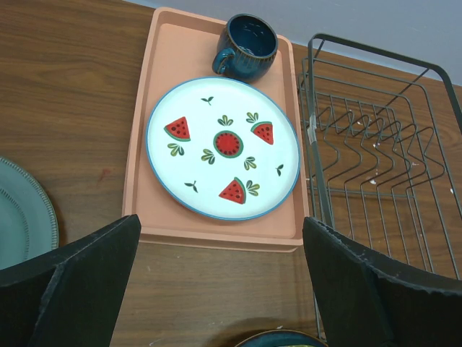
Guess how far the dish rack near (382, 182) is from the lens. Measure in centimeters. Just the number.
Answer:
47.5
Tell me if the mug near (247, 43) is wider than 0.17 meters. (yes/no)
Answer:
No.
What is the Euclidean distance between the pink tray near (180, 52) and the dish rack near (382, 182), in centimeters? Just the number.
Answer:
39.0
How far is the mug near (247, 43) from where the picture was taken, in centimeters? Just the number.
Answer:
43.0
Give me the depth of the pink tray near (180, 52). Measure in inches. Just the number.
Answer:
16.5
